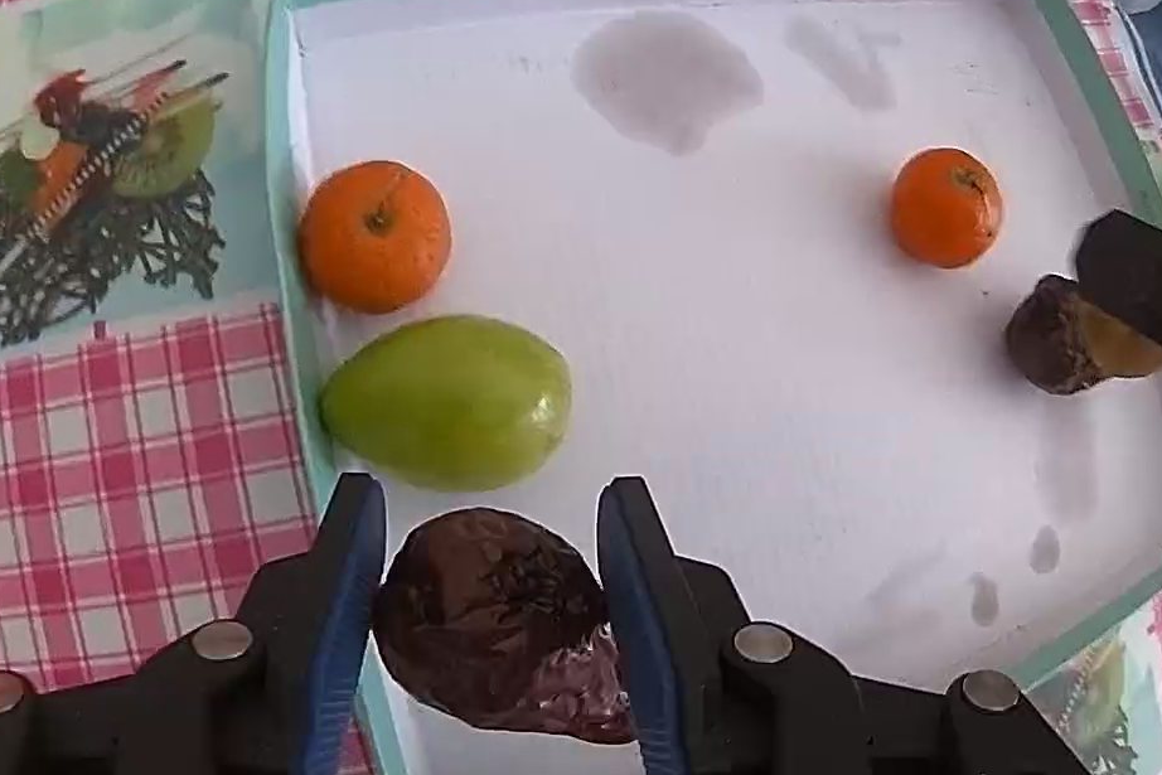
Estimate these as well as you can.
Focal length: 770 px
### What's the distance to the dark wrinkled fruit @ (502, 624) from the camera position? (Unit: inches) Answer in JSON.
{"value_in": 3.9}

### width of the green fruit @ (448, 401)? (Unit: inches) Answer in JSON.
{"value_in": 1.5}

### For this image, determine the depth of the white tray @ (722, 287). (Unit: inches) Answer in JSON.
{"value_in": 8.0}

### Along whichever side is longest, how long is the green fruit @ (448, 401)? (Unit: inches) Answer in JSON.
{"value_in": 2.1}

